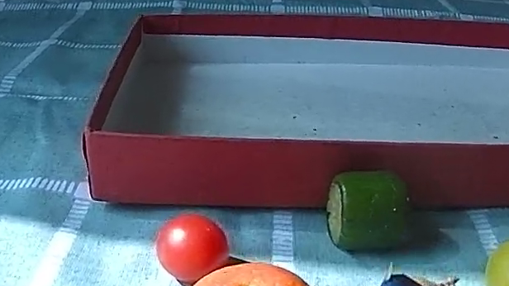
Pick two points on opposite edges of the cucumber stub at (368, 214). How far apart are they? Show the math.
Physical size ~ 3.2 cm
Edge pixels: (368, 171), (368, 251)
Size in the image = 251 - 171 = 80 px
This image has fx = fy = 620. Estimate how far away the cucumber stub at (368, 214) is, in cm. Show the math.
Depth = focal length * physical size / size in the image = 620 * 3.2 / 80 = 24.8 cm
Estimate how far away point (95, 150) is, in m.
0.260
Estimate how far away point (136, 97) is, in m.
0.370
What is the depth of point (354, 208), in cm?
23.2
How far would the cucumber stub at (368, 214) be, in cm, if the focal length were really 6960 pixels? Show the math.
Depth = focal length * physical size / size in the image = 6960 * 3.2 / 80 = 278.4 cm
